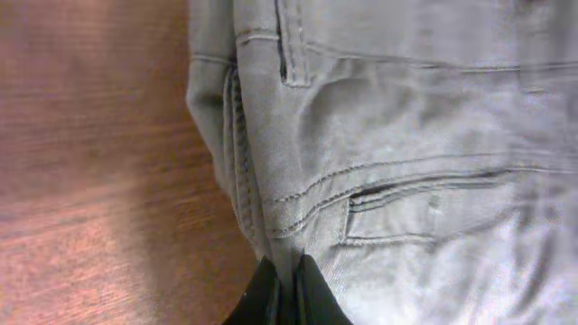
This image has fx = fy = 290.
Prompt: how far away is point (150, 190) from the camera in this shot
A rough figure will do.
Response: about 0.12 m

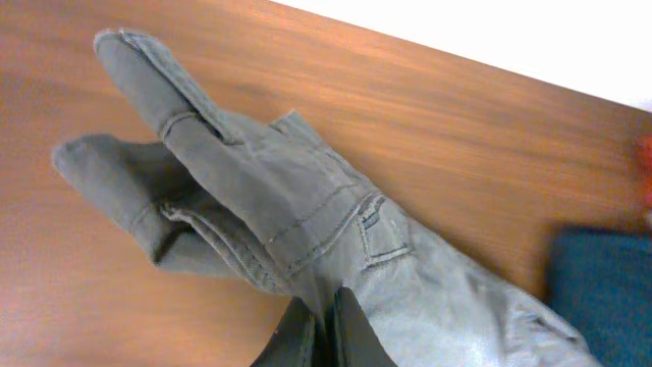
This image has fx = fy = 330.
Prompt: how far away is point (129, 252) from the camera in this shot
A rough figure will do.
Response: about 0.29 m

